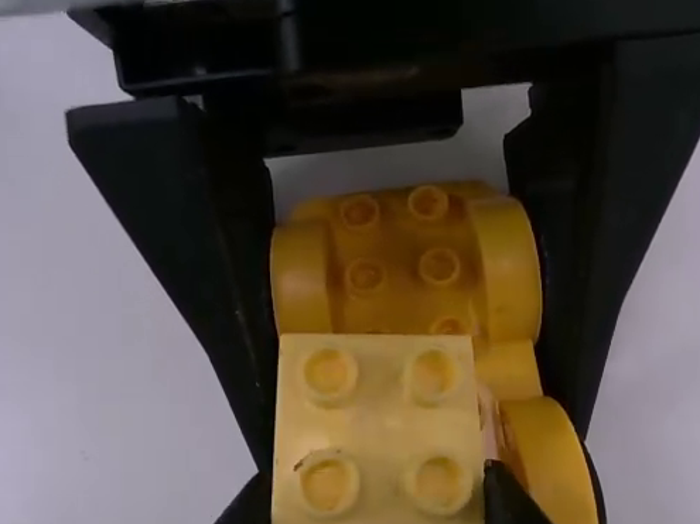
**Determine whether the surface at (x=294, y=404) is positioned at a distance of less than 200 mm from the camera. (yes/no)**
yes

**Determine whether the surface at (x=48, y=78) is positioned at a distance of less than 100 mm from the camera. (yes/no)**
no

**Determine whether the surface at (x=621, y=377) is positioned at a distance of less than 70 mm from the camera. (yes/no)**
no

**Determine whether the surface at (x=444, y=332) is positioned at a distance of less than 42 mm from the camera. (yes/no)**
no

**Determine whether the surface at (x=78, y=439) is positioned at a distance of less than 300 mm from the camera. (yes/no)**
yes

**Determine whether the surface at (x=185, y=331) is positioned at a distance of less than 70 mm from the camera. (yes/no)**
no

